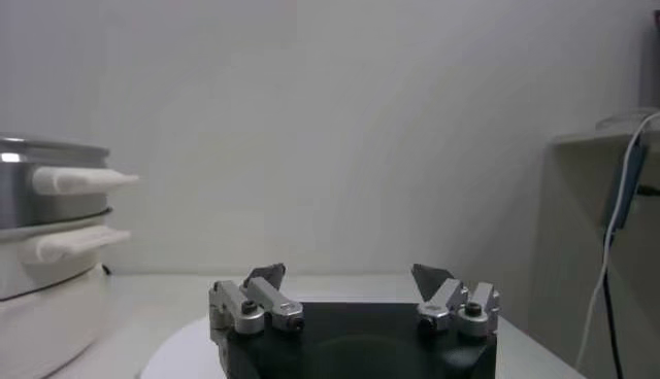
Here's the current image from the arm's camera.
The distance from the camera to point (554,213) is 0.718 m.
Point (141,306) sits 0.488 m from the camera.
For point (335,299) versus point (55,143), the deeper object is point (335,299).
